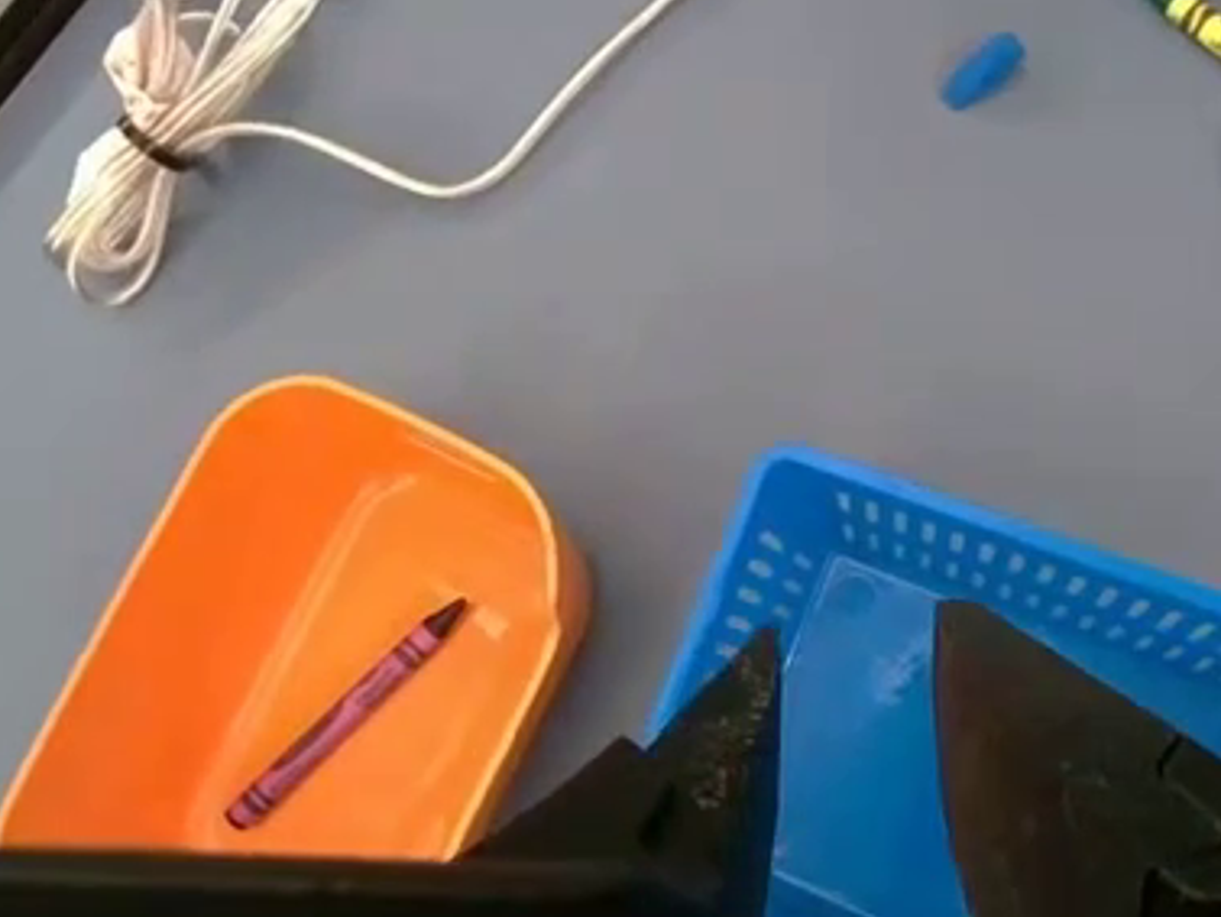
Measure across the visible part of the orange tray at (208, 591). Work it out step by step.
Physical size ≈ 10.9 cm
Edge pixels: (120, 583), (503, 786)
Size in the image = √((503 - 120)² + (786 - 583)²) = 433 px
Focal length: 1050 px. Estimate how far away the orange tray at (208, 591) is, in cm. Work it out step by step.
Distance = focal length · physical size / size in the image = 1050 · 10.9 / 433 = 26.4 cm
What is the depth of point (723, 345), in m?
0.308
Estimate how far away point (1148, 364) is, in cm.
28.3
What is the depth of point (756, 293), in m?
0.310
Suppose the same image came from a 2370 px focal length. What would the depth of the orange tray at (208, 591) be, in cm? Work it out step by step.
Distance = focal length · physical size / size in the image = 2370 · 10.9 / 433 = 59.7 cm
